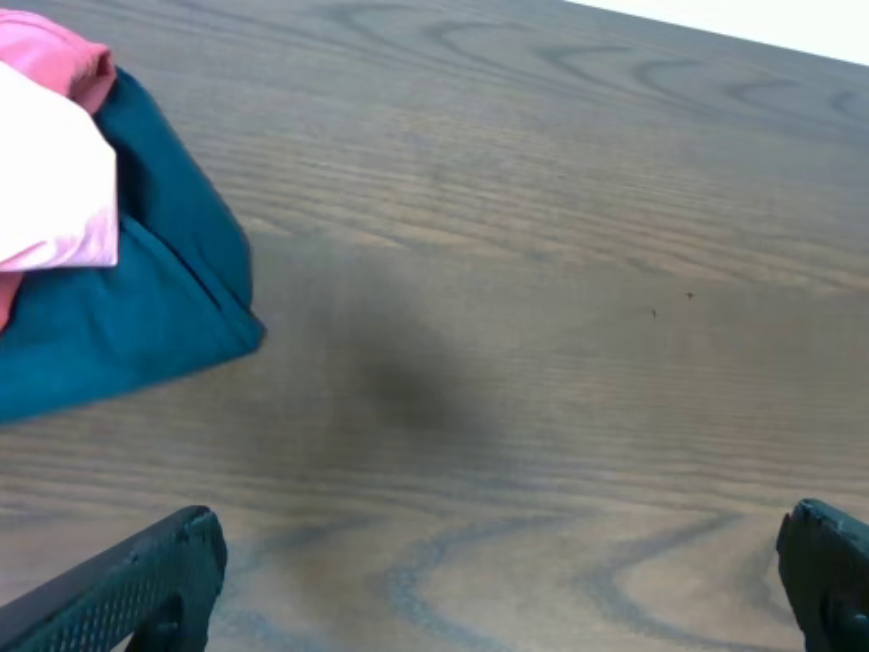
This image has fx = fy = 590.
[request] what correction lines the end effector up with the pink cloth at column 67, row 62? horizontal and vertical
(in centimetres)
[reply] The planar move that aligns the end effector with the pink cloth at column 67, row 62 is 22.7 centimeters left and 6.3 centimeters up.
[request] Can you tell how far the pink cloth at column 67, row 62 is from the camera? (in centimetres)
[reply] The estimated depth of the pink cloth at column 67, row 62 from the camera is 30.2 centimeters.
